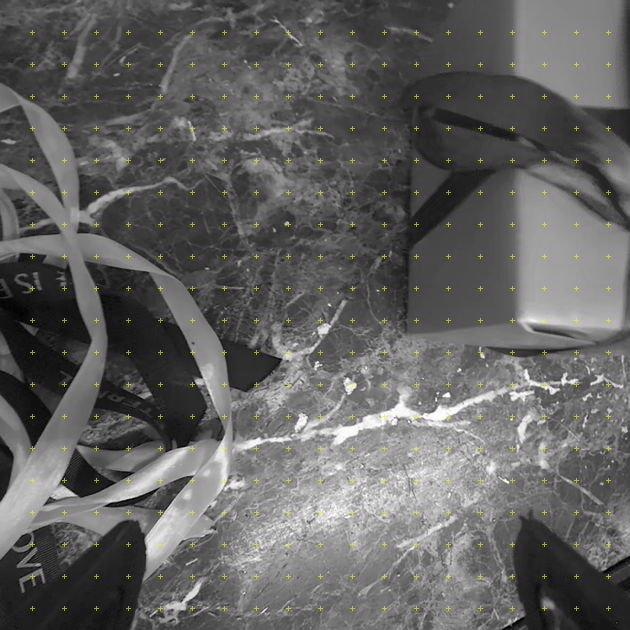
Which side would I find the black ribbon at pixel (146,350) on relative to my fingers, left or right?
Looks like left.
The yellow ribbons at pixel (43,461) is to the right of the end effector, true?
Nope.
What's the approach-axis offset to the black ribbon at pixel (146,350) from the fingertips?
Looks like 133 mm.
